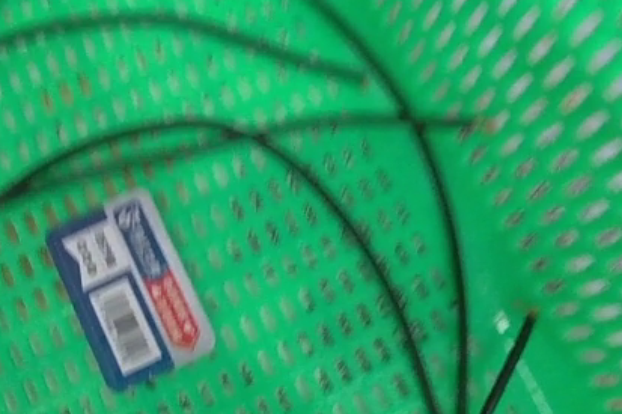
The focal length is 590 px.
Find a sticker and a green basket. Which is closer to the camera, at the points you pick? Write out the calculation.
Sticker: pixel (140, 312), depth ≈ 17.6 cm
Green basket: pixel (524, 17), depth ≈ 13.8 cm
Depths: 13.8 < 17.6
Closer: green basket
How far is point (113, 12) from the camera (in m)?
0.193
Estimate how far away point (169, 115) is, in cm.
18.8
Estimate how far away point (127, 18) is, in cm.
19.3
